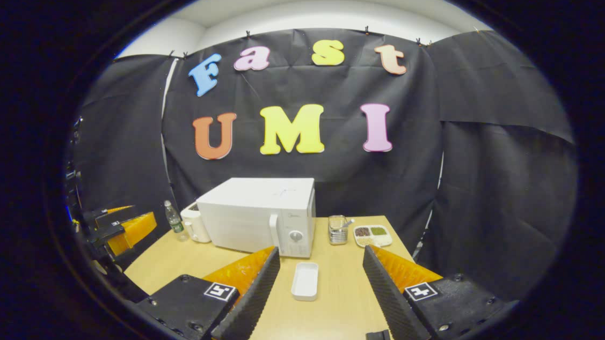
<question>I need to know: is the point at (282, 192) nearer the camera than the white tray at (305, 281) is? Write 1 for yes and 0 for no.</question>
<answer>0</answer>
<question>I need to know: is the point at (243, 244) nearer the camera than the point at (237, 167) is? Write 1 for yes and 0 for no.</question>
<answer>1</answer>
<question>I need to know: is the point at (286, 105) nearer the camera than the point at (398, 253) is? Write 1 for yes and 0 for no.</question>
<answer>0</answer>
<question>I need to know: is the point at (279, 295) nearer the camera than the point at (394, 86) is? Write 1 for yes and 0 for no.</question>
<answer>1</answer>
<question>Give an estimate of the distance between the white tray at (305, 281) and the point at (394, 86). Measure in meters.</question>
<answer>1.138 m</answer>
